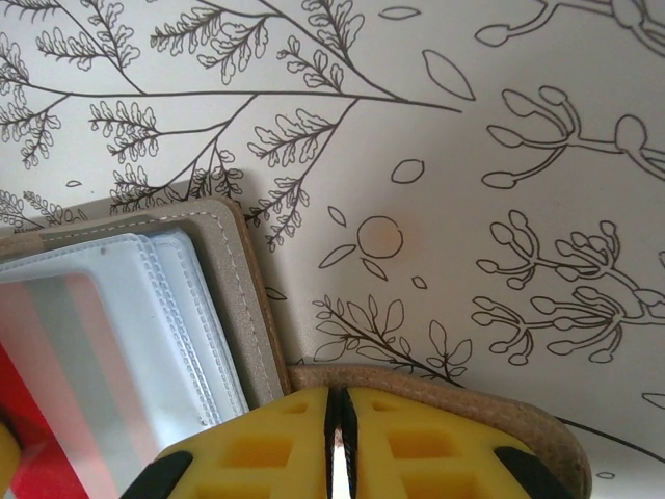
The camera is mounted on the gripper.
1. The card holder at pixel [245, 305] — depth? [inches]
3.4 inches
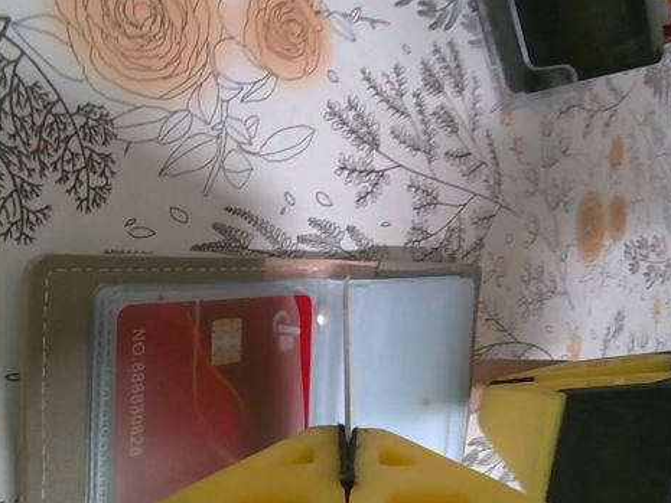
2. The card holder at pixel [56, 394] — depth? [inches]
4.6 inches
